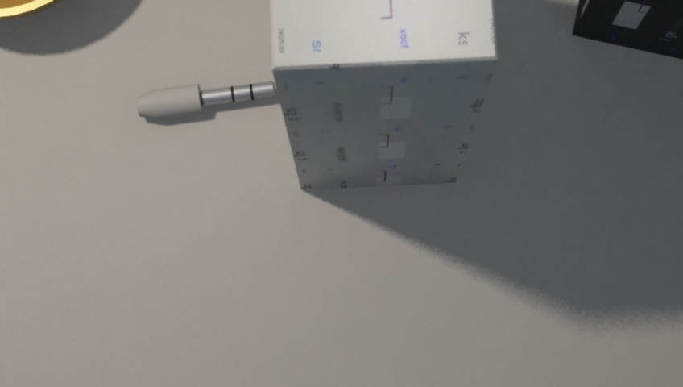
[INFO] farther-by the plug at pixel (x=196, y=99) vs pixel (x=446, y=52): 16.0 cm
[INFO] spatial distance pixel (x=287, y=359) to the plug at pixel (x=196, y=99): 10.7 cm
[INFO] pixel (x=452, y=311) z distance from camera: 50.5 cm
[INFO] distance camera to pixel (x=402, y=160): 47.0 cm
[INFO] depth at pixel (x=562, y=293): 50.5 cm
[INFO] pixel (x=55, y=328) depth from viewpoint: 50.6 cm
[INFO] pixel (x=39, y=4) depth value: 49.8 cm
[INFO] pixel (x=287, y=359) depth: 50.2 cm
